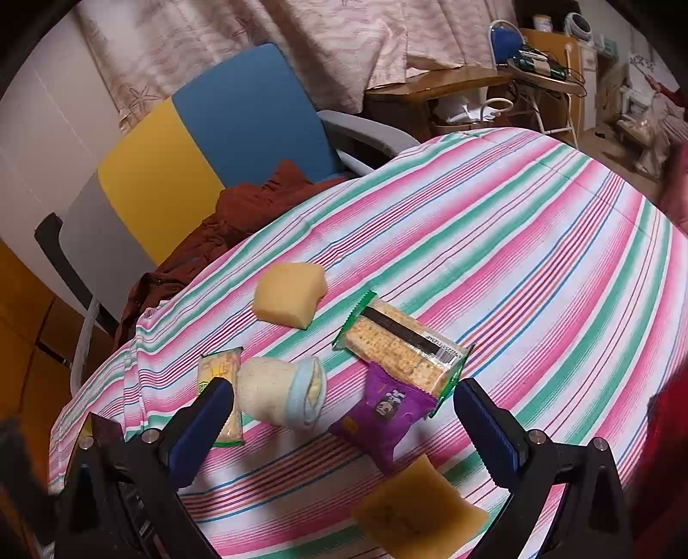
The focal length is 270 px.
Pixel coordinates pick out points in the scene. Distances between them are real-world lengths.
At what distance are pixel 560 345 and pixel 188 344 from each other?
407 mm

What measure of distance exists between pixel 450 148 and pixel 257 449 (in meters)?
0.471

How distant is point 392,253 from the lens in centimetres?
27.0

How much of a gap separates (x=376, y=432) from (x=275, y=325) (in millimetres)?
160

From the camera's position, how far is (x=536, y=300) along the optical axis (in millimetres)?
186

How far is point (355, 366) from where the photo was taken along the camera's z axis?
0.219 m

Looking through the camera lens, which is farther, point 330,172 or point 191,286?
point 330,172

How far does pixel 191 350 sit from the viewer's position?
0.297 m

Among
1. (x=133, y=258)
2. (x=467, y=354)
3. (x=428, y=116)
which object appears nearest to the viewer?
(x=467, y=354)

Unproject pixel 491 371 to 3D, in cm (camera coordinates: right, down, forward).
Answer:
(11.1, 5.3, 17.2)

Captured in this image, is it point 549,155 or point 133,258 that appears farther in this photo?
point 133,258

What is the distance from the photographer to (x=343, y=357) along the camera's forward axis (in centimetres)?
22.7

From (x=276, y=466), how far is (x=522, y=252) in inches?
11.81

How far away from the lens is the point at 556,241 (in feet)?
0.668

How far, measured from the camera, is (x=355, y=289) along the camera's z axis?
262 mm

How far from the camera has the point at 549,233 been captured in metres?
0.212

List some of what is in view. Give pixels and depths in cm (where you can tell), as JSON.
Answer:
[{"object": "cluttered desk", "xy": [473, 82]}, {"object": "purple packet", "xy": [383, 415], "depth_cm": 15.9}, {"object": "green-edged cracker pack", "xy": [402, 344], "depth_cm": 19.3}]

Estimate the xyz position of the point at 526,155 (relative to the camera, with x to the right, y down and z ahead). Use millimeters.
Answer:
(283, -223, 287)
